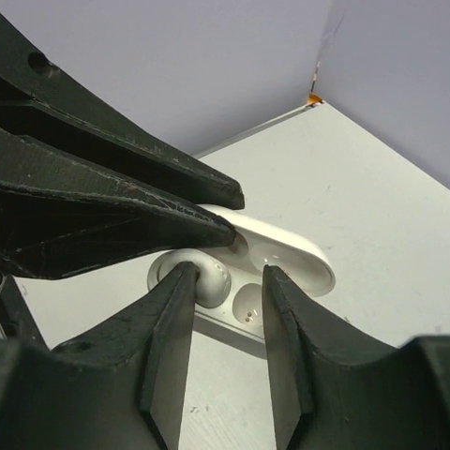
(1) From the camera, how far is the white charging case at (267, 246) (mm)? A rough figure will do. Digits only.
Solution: 145
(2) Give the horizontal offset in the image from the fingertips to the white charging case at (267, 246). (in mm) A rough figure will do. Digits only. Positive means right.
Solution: 14
